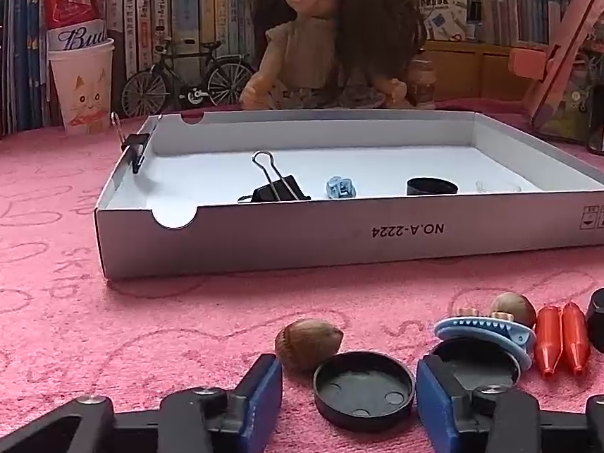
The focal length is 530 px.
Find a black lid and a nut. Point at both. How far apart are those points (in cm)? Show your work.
Black lid: pixel (366, 387), depth: about 17.0 cm
Nut: pixel (307, 343), depth: about 17.6 cm
Difference in the image plane: about 2.4 cm
Depth difference = 17.6 - 17.0 = 0.6 cm
Straight-line distance = sqrt(difference in the image plane^2 + depth difference^2) = sqrt(2.4^2 + 0.6^2) = 2.5 cm
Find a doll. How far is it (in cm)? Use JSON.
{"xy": [335, 21], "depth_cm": 53.4}
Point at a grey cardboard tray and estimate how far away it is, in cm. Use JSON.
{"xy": [356, 237], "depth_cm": 25.0}
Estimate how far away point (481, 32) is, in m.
0.69
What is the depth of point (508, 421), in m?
0.09
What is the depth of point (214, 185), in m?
0.35
